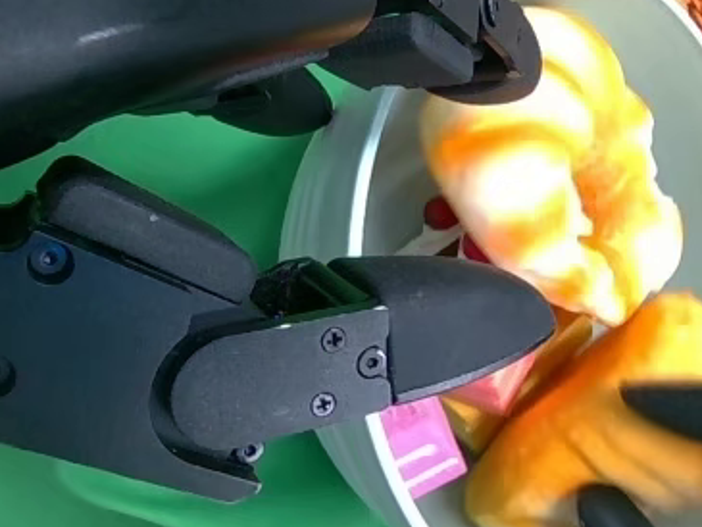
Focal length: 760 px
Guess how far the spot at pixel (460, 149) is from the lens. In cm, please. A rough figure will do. approx. 21 cm
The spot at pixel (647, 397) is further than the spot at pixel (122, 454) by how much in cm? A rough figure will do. approx. 13 cm
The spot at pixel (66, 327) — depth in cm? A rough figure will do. approx. 9 cm
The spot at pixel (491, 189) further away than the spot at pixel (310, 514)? nope
